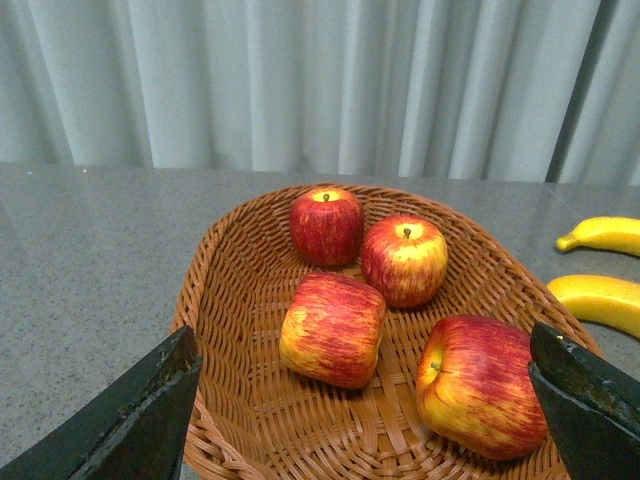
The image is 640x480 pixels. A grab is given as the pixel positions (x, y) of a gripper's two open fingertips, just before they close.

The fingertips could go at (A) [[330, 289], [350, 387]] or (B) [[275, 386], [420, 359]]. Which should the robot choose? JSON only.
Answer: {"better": "A", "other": "misses"}

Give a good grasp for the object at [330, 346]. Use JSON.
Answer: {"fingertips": [[267, 340], [398, 320]]}

